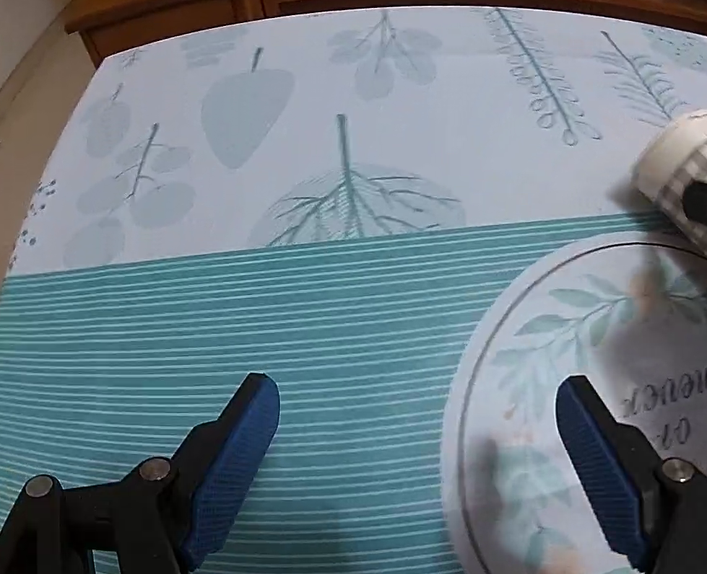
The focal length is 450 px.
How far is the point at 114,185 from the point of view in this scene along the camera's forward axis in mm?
246

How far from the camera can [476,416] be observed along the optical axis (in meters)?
0.17

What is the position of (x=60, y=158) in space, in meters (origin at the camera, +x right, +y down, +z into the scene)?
(-0.222, -0.089, 0.270)

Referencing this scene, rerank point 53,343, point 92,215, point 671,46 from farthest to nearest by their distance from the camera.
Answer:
point 671,46
point 92,215
point 53,343

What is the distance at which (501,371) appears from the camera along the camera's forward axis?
174mm

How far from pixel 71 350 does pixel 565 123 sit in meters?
0.31

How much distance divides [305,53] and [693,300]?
29.3 cm

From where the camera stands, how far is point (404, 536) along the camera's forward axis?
0.486 feet

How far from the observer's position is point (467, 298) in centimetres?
19.0

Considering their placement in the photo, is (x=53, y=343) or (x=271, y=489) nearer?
(x=271, y=489)

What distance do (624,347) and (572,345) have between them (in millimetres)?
26

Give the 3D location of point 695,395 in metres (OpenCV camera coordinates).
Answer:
(0.152, 0.053, 0.154)

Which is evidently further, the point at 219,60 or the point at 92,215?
the point at 219,60

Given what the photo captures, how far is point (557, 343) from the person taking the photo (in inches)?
6.91

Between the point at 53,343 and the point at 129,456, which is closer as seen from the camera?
the point at 129,456

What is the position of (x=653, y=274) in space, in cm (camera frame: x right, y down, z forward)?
(14.7, -0.4, 18.4)

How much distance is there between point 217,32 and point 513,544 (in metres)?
0.40

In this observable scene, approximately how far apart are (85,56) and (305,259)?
2.21 meters

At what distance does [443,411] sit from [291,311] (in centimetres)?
7.7

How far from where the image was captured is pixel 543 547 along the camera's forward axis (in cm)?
13.8

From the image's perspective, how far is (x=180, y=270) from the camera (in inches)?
8.34

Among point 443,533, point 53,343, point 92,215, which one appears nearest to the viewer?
point 443,533

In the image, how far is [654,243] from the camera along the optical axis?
0.629ft
